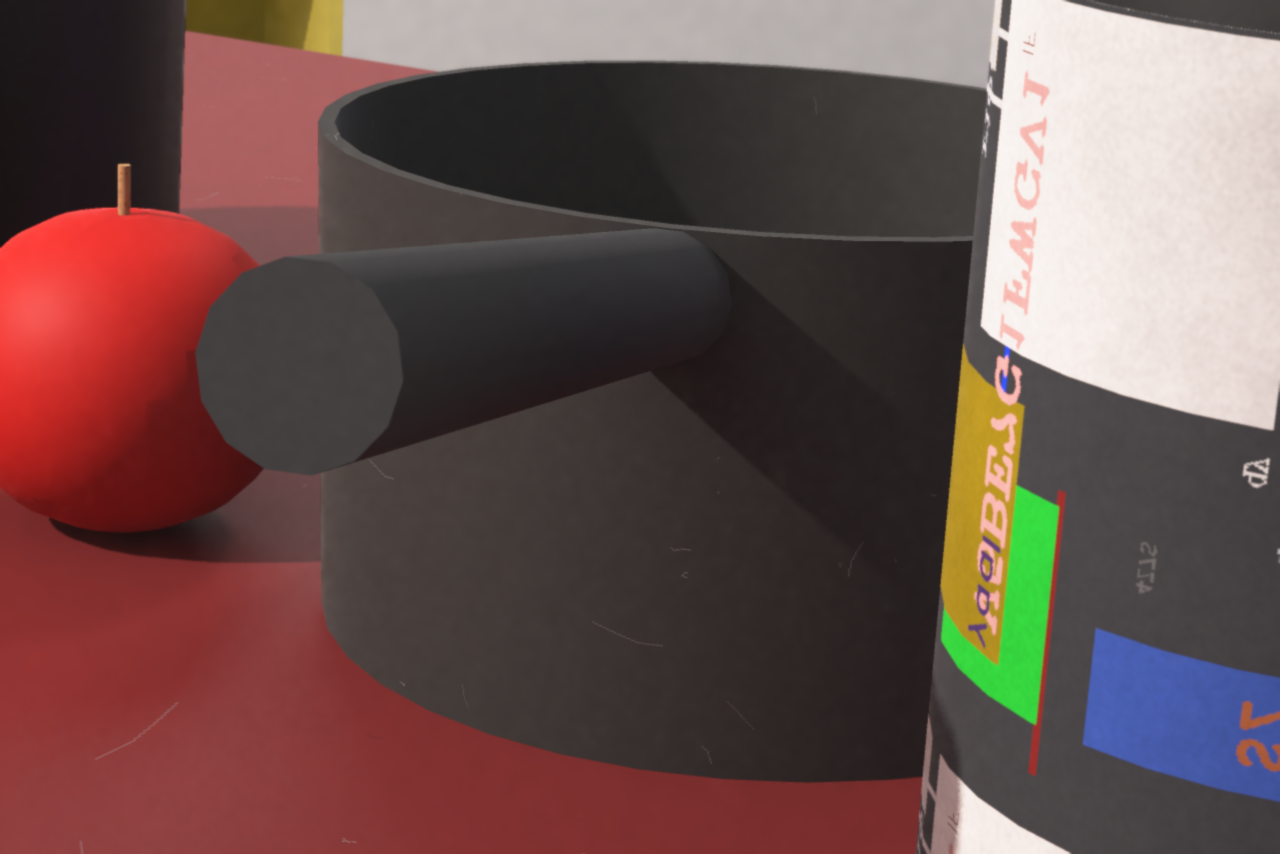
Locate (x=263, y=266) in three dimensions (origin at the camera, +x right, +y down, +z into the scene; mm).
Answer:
(-38, -16, 267)

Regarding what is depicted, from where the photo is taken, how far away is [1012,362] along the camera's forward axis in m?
0.278

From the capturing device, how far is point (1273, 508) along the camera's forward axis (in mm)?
257

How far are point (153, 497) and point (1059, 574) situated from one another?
29.5cm

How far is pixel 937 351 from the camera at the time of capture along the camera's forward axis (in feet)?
1.426

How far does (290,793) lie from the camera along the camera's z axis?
1.445 ft

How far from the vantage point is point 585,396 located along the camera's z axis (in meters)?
0.440

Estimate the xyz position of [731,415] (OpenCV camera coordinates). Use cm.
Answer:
(1.5, -0.2, 43.5)

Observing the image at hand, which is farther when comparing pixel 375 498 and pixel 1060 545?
pixel 375 498

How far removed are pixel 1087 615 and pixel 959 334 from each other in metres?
0.167

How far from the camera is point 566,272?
33.7 cm

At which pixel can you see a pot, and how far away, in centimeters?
[662,498], 44.1 centimeters

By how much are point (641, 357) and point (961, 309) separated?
0.257 feet

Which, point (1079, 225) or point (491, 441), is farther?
point (491, 441)

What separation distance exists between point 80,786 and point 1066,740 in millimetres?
213

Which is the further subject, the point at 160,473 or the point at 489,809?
the point at 160,473

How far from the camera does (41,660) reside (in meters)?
0.488

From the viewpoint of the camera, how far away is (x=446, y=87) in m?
0.553
